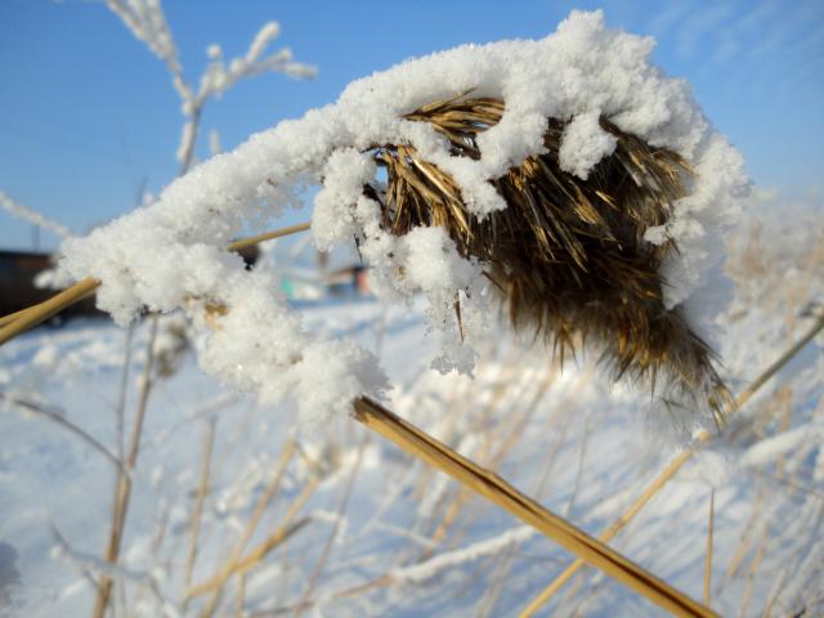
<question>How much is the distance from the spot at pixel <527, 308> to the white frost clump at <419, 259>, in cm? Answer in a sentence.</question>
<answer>That's roughly 4.2 cm.</answer>
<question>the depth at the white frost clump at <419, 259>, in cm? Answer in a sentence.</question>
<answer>The camera is 11.1 cm from the white frost clump at <419, 259>.</answer>
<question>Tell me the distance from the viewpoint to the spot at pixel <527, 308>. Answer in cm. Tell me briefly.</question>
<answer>Somewhere near 14.0 cm.</answer>
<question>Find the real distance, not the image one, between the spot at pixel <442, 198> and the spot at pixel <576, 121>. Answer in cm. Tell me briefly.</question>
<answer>Somewhere around 3.4 cm.</answer>
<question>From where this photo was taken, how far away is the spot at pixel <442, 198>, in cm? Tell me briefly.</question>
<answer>About 11.4 cm.</answer>
